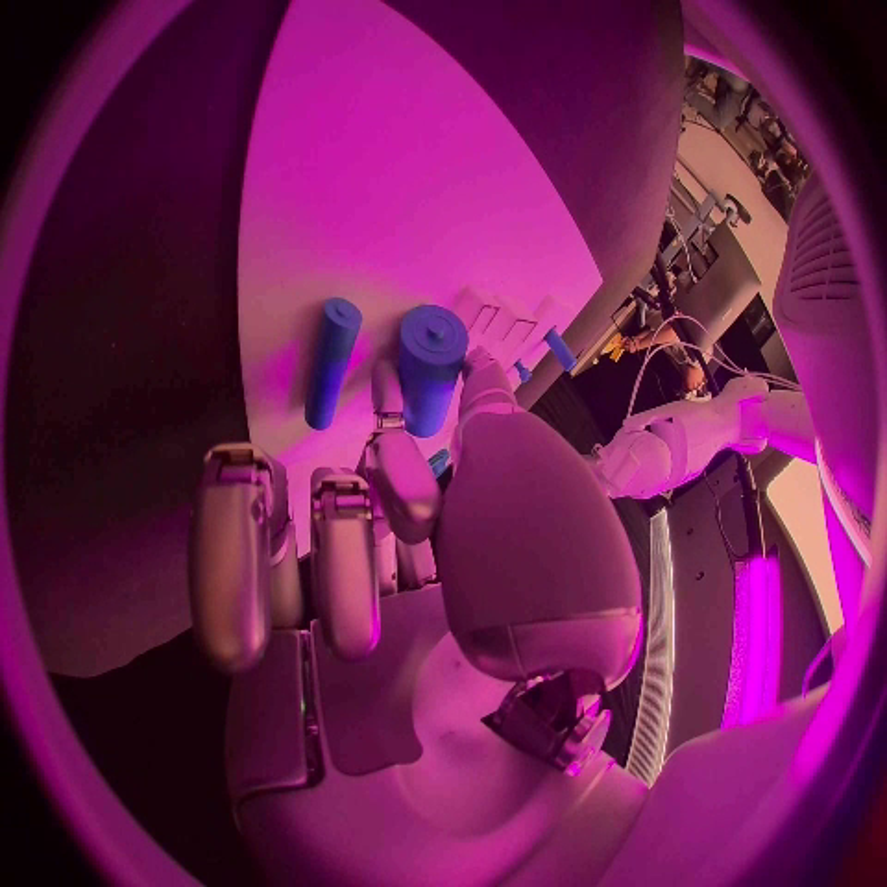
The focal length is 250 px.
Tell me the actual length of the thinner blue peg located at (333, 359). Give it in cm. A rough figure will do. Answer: About 5 centimeters.
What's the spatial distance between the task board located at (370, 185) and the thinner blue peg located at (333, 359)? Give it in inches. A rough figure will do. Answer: The distance is about 2 inches.
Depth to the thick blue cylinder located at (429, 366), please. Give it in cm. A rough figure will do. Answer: 11 centimeters from the camera.
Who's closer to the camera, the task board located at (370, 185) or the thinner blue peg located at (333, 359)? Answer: The task board, I think.
